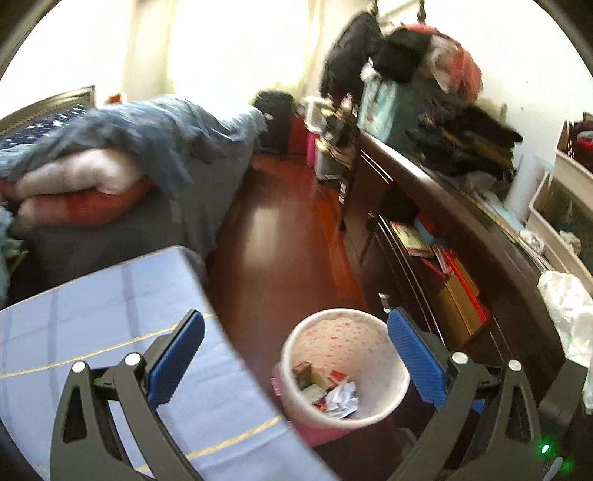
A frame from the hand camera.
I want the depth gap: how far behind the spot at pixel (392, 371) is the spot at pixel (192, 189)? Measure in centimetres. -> 26.0cm.
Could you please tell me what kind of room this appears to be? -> A cluttered bedroom
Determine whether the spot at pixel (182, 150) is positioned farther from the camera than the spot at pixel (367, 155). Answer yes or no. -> No.
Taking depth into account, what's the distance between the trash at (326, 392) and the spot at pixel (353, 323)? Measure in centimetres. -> 20.6cm.
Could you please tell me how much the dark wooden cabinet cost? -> I'm afraid I can't tell its price from the photo.
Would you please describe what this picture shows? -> A gripper with blue pads is held above a round bin with some litter in it, in a room with a bed, a dark wooden cabinet piled with clothes and bags, and a shiny reddish-brown floor.
